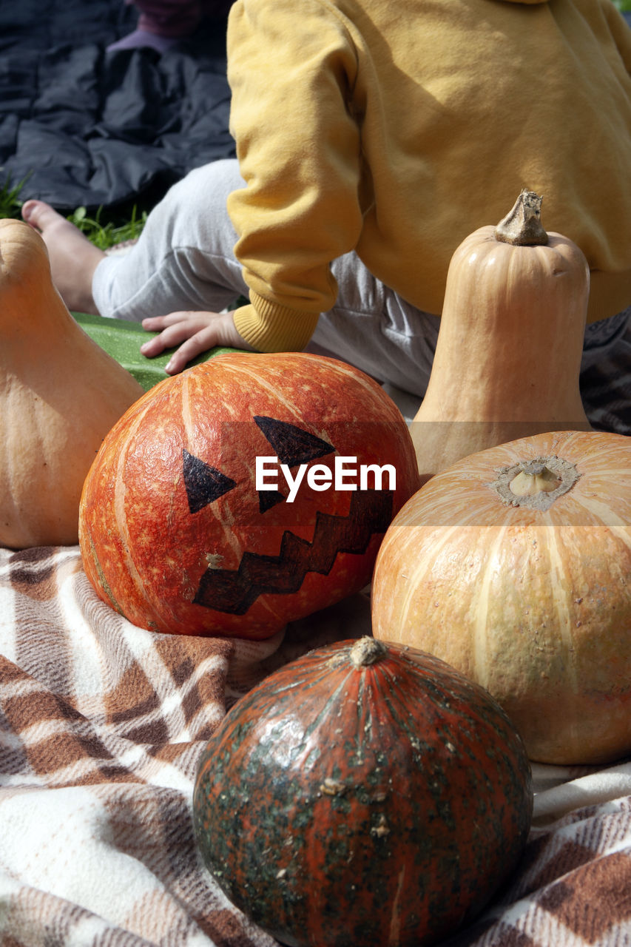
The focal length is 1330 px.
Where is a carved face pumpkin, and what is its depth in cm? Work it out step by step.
Location: (245, 496)
Endpoints: (88, 572), (401, 419)
Apparent size = sqrt((401 - 88)^2 + (572 - 419)^2) = 348 px
Physical size ≈ 22.9 cm
Distance = focal length * physical size / apparent size = 1330 * 22.9 / 348 = 87.5 cm
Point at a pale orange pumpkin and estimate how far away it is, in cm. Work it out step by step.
Location: (504, 341)
Endpoints: (427, 477), (538, 196)
Apparent size = sqrt((538 - 427)^2 + (477 - 196)^2) = 302 px
Physical size ≈ 22.1 cm
Distance = focal length * physical size / apparent size = 1330 * 22.1 / 302 = 97.3 cm
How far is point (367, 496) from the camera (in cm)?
89.0
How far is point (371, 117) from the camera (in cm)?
107.0
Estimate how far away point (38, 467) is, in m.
1.004
